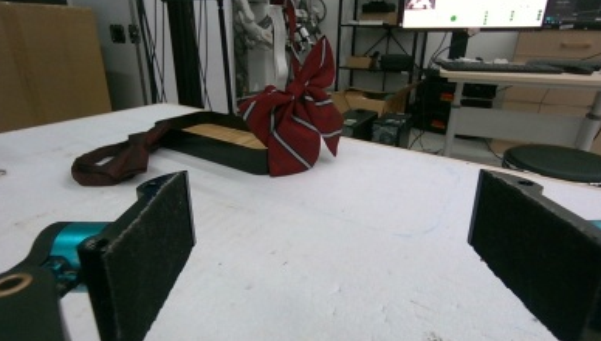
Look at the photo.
Which has the lower depth value, the spot at (388, 233) or the spot at (19, 61)?
The spot at (388, 233).
the depth at the spot at (558, 163)? Report lengths in cm. Roughly is fine.
Roughly 102 centimetres.
Report the depth value at the spot at (8, 248). Report lengths in cm. Roughly is fine.
Roughly 24 centimetres.
If I'm looking through this camera, how far away is the spot at (278, 185)? Report lengths in cm. Roughly is fine.
Roughly 35 centimetres.
